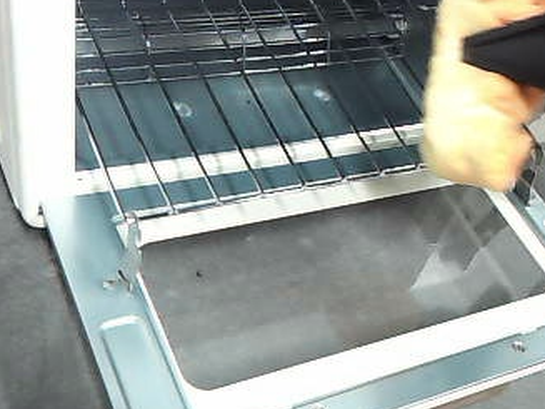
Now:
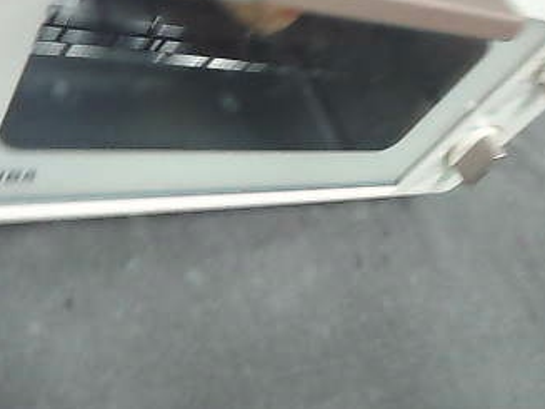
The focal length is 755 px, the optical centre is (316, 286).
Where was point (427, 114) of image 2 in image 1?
hidden
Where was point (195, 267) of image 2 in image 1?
[306, 236]
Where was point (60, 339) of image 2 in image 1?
[193, 302]
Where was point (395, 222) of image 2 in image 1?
hidden
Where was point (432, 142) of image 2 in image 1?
hidden
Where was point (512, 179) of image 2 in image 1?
out of view
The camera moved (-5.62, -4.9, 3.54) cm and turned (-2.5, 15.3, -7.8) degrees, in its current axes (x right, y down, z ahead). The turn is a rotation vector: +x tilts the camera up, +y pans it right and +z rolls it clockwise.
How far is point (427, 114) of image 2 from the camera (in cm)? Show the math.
In image 1: hidden, so can't triangulate
Depth by eye ≈ 41.8 cm
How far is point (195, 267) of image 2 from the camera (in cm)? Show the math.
In image 1: (306, 236)
Lens distortion: small
Without the rotation = (306, 236) rotated by (2.5, -15.3, 7.8) degrees = (109, 185)
Parallax in x = 109 - 195 = -86 px
Pixels from centre = 109 - 316 = -207 px
Depth = (focal length × move right - pixels from centre × move ahead) / parallax = (755 × (-5.62) - (-207) × 3.54) / (-86) = (-4243.1 - (-732.78)) / (-86) = -3510.32 / (-86) = 40.8 cm
